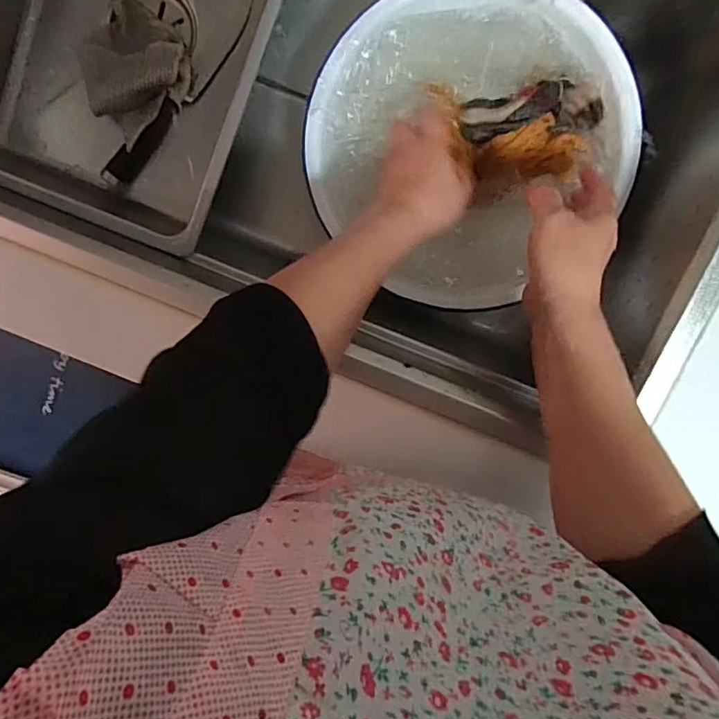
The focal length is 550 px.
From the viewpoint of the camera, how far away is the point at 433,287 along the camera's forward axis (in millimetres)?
504

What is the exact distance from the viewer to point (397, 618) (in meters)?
0.202

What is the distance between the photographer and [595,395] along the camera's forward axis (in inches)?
14.53

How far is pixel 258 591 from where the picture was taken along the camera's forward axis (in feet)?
0.580

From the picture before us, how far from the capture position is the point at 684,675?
211 mm

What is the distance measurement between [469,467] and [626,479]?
0.106m

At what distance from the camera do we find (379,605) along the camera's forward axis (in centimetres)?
20.0

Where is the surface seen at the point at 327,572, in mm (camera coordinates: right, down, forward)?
(-12, 75, 203)

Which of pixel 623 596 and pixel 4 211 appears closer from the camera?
pixel 623 596

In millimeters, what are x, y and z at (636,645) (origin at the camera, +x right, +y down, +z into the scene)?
(103, 106, 224)

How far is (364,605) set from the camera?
19.5cm

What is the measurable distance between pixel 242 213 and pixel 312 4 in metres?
0.239

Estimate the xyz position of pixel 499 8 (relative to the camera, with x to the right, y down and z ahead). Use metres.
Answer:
(0.127, -0.320, 0.481)

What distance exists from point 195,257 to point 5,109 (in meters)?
0.260

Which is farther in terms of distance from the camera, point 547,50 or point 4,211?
point 547,50

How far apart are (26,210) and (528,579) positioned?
1.466 feet

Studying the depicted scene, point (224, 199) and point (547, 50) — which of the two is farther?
point (224, 199)

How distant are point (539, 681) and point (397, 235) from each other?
11.85 inches

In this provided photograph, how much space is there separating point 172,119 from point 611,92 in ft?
1.334

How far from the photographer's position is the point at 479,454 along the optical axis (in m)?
0.419

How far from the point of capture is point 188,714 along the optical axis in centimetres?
13.5

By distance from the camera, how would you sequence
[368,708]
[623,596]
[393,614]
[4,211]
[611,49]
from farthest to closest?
[611,49] → [4,211] → [623,596] → [393,614] → [368,708]

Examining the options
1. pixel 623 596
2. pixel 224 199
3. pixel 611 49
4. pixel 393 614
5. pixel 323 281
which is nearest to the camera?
pixel 393 614
